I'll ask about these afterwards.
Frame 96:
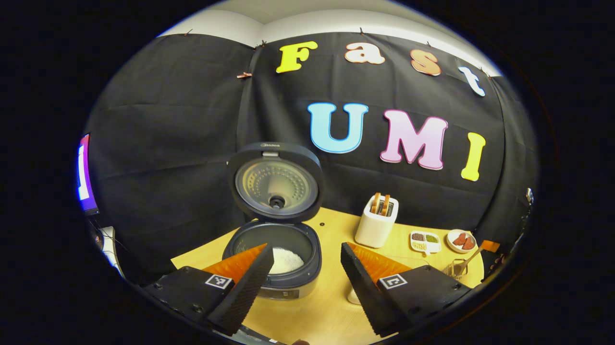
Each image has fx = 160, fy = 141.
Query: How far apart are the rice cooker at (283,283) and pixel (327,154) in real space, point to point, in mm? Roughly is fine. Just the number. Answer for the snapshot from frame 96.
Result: 680
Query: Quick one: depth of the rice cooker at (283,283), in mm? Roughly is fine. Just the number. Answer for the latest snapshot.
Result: 219
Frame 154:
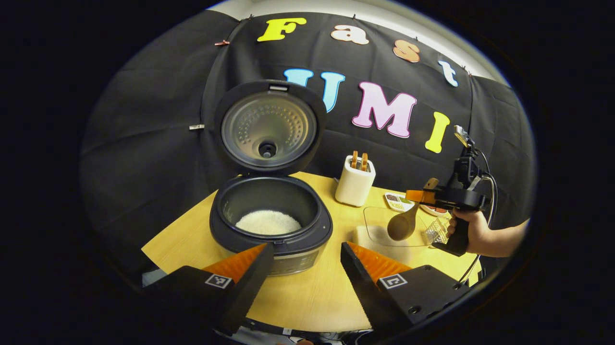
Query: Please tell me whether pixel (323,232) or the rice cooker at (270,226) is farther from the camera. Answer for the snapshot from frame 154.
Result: rice cooker at (270,226)
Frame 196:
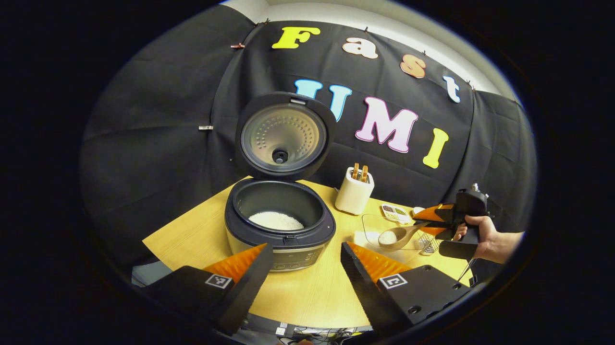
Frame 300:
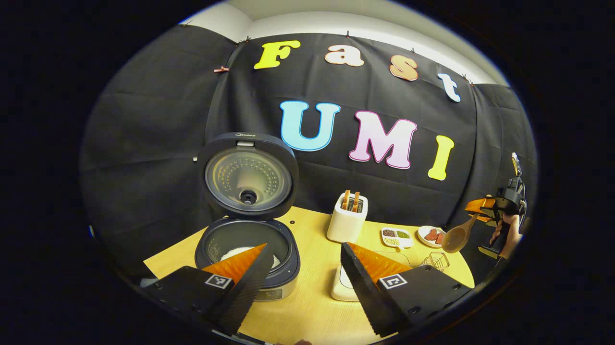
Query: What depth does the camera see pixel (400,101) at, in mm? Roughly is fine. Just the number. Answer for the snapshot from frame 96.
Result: 577
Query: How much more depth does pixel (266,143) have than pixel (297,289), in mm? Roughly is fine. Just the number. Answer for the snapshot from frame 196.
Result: 110
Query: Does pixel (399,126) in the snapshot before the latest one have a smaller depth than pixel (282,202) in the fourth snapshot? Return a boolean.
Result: False
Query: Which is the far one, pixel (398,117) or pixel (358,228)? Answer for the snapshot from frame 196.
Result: pixel (398,117)
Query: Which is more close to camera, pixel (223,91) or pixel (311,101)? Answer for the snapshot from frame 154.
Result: pixel (311,101)
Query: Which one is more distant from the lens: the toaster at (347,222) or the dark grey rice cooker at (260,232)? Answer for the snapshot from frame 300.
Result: toaster
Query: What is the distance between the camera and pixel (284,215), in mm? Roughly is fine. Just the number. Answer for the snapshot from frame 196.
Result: 424
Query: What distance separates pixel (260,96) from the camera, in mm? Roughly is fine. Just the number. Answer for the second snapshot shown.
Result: 232
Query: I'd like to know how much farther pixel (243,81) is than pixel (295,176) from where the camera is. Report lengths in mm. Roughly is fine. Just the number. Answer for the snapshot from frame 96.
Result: 515
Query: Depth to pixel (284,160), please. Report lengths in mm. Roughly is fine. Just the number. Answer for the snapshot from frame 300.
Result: 292
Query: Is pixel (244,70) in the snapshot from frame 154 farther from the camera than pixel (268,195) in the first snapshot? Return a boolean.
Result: True
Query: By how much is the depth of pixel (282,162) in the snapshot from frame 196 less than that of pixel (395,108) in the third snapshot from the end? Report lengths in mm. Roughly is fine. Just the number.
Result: 270
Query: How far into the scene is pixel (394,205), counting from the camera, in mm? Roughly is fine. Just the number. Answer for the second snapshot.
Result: 585
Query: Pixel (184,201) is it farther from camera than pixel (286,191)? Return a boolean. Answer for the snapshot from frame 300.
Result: True
